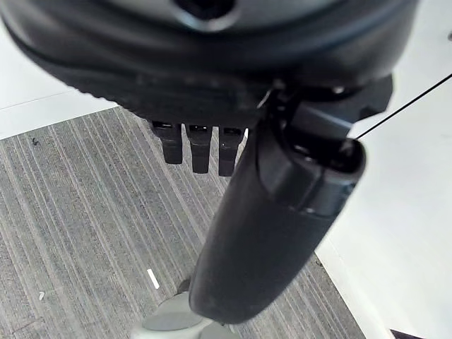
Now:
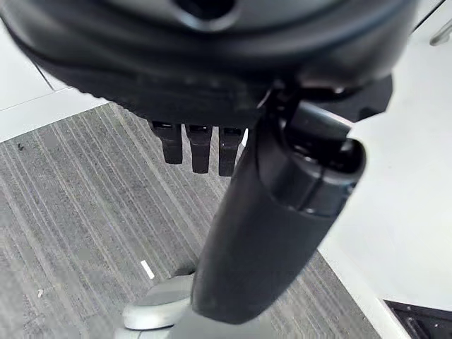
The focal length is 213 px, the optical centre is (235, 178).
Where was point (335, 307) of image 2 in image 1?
[339, 332]
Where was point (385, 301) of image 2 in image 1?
[392, 331]
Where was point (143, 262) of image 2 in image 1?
[149, 270]
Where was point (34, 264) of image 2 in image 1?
[38, 264]
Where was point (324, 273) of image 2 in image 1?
[330, 295]
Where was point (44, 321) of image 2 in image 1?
[42, 326]
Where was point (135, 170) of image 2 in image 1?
[148, 174]
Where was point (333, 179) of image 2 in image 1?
on the gripper
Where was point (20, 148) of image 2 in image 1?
[35, 143]
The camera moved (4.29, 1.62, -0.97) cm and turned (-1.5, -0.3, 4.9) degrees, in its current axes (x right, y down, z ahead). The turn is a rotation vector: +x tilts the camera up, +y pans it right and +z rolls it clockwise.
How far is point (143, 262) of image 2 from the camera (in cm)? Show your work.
Match in image 1: (149, 270)
Lens distortion: small
With the camera's turn undone = (149, 270) rotated by (1.5, 0.3, -4.9) degrees = (159, 270)
Disparity in x = 159 - 143 = 16 px
Pixels from centre = 159 - 235 = -76 px
Depth = (focal length × move right - pixels from centre × move ahead) / disparity = (213 × 4.29 - (-76) × (-0.97)) / 16 = (913.77 - 73.72) / 16 = 840.05 / 16 = 52.5 cm
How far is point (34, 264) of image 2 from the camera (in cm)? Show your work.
Match in image 1: (38, 264)
Lens distortion: small
With the camera's turn undone = (38, 264) rotated by (1.5, 0.3, -4.9) degrees = (50, 273)
Disparity in x = 50 - 34 = 16 px
Pixels from centre = 50 - 235 = -185 px
Depth = (focal length × move right - pixels from centre × move ahead) / disparity = (213 × 4.29 - (-185) × (-0.97)) / 16 = (913.77 - 179.45) / 16 = 734.32 / 16 = 45.9 cm
